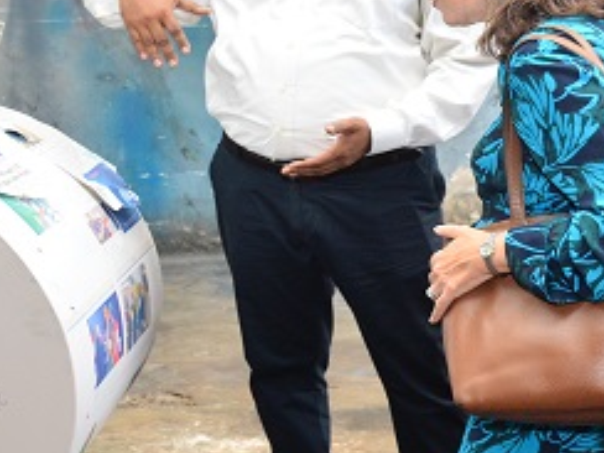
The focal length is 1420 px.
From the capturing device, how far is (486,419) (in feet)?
5.56

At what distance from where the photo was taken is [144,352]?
2.63 meters

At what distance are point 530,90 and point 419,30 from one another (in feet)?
3.34

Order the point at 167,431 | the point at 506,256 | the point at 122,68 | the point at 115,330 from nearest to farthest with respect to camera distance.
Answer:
the point at 506,256 → the point at 115,330 → the point at 167,431 → the point at 122,68

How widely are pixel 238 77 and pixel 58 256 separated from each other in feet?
1.83

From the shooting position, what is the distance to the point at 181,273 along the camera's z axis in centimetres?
550

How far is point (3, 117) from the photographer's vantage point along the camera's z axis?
260 cm

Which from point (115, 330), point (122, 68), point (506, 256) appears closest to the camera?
point (506, 256)

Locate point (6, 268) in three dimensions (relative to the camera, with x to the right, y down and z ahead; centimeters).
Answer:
(-43, 6, 204)

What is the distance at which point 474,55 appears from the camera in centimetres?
247

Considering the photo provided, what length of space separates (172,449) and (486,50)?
202cm

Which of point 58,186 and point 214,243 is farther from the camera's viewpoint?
point 214,243

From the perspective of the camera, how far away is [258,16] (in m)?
2.57

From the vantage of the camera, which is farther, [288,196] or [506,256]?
[288,196]

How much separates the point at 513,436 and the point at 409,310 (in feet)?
2.91

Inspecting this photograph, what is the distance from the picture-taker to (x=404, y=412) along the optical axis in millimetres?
2619

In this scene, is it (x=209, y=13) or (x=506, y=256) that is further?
(x=209, y=13)

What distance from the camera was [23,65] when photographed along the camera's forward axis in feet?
18.5

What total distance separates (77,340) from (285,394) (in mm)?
673

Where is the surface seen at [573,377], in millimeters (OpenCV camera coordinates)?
(295, 165, 1576)

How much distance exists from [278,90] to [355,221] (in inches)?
10.6

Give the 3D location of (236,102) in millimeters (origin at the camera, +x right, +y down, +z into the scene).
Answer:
(-120, -225, 2580)

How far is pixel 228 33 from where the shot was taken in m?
2.62
